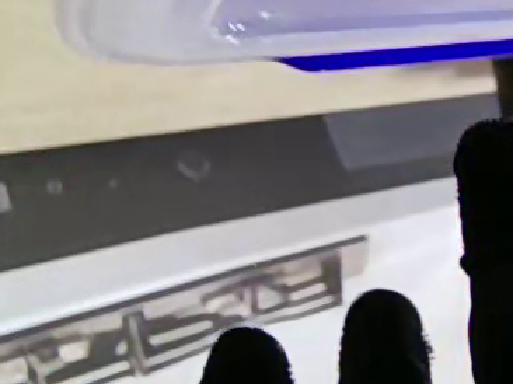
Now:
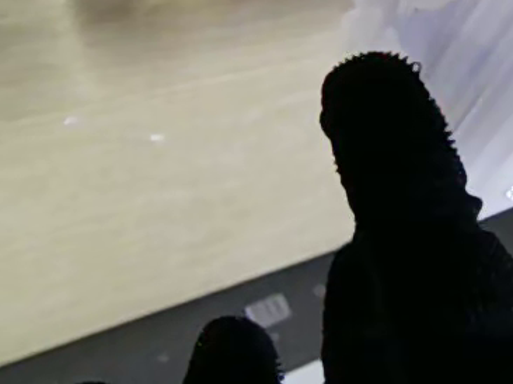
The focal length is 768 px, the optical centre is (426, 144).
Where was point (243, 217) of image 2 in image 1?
out of view
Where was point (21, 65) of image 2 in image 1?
out of view
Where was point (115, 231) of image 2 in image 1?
out of view
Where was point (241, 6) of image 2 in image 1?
out of view
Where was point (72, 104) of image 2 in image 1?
out of view
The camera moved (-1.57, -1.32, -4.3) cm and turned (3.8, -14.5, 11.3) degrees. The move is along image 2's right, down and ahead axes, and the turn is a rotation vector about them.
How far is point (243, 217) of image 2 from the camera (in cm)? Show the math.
Same point in image 1: out of view, so can't triangulate
Estimated depth ≈ 37.3 cm
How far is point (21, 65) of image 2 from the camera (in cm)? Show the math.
Same point in image 1: out of view, so can't triangulate
Estimated depth ≈ 18.6 cm
